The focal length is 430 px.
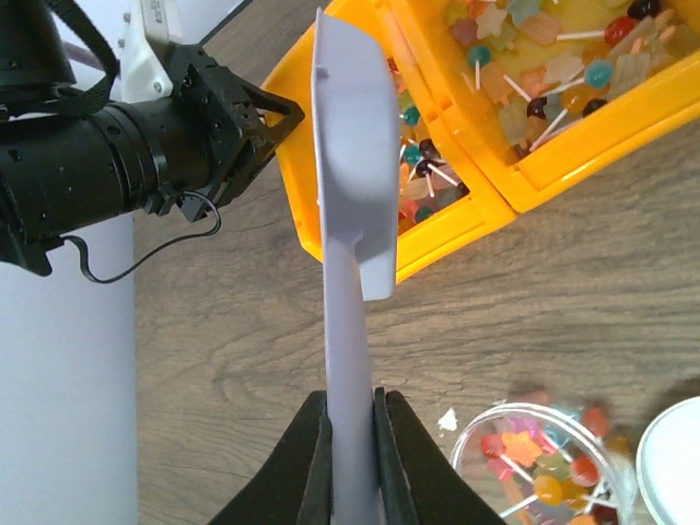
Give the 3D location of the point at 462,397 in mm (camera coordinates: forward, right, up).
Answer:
(292, 78, -93)

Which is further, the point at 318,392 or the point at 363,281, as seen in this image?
the point at 363,281

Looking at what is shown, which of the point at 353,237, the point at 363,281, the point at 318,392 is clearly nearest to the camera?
the point at 318,392

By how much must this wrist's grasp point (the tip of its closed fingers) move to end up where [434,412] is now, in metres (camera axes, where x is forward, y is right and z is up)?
(0.210, 0.061, -0.073)

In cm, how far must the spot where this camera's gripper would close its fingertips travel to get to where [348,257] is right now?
3.7

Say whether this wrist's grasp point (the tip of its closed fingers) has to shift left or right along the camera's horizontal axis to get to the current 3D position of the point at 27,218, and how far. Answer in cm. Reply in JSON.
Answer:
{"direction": "left", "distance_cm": 14.4}

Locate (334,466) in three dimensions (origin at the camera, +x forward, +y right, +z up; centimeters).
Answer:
(7.2, -0.2, -3.4)

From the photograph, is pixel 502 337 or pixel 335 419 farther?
pixel 502 337

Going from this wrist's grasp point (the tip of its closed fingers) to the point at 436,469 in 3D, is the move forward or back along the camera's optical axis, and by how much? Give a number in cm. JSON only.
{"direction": "back", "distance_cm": 3.5}

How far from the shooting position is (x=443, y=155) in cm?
22.9

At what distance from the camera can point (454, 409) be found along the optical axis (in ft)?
0.968

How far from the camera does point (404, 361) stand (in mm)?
324

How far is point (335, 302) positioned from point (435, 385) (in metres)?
0.234

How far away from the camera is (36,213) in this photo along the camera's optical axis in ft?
0.626

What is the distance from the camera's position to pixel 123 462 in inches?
25.07

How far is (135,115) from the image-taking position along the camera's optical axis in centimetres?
22.6

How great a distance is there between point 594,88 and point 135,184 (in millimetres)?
261

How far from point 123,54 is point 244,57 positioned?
0.791 feet

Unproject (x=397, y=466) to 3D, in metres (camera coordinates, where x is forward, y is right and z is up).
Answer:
(0.062, 0.007, -0.030)

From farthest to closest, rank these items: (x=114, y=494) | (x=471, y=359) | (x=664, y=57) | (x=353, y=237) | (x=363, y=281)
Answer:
(x=114, y=494), (x=471, y=359), (x=664, y=57), (x=363, y=281), (x=353, y=237)

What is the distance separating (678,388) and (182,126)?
0.299 metres

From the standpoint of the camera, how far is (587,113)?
24.1 centimetres

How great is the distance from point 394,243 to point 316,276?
0.261 metres

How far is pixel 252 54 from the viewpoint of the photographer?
476 millimetres

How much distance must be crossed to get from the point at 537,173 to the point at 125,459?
2.283 feet

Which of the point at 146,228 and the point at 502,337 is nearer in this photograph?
the point at 502,337

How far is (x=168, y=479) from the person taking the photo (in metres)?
0.540
